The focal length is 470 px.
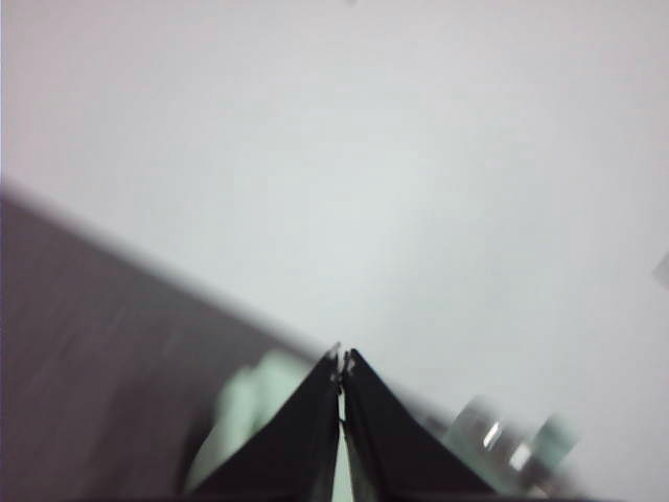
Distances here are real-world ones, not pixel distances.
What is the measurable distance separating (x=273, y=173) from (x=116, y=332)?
0.326 meters

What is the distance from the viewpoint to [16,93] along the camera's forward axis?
593mm

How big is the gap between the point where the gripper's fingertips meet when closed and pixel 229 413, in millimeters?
255

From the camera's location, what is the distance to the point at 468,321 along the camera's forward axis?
87.8 cm

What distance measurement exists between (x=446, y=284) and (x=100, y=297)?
21.77 inches

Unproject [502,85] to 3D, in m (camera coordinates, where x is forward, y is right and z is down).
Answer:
(0.753, 0.252, -0.262)

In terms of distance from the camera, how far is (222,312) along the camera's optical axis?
2.243 feet

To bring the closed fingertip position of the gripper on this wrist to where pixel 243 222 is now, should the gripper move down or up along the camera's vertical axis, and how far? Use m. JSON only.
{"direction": "up", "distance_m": 0.073}

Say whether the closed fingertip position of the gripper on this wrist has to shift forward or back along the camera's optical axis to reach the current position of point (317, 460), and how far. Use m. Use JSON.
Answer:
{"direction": "back", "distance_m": 0.042}

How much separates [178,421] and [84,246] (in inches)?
12.09

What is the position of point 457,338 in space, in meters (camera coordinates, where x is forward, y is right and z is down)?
(0.885, 0.213, 0.163)

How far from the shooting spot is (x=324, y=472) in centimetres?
9.1

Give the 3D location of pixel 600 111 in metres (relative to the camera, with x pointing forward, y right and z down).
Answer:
(0.802, 0.433, -0.235)

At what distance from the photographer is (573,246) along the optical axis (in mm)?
875

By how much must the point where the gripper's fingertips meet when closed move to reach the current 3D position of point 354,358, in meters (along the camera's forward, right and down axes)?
(-0.010, 0.002, -0.004)

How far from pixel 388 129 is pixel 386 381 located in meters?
0.442

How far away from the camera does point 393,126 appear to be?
2.408ft

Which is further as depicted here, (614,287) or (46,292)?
(614,287)

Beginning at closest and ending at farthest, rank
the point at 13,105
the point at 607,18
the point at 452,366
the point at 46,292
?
the point at 46,292 < the point at 13,105 < the point at 607,18 < the point at 452,366

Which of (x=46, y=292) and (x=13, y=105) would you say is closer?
(x=46, y=292)

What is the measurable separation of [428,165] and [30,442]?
62.8cm

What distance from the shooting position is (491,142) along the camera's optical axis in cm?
78.0

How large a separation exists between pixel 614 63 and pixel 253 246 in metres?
0.661

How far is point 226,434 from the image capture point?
0.329 meters

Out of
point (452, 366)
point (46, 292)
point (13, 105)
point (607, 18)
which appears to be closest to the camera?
point (46, 292)

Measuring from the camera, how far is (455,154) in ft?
2.530

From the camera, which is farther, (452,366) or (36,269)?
(452,366)
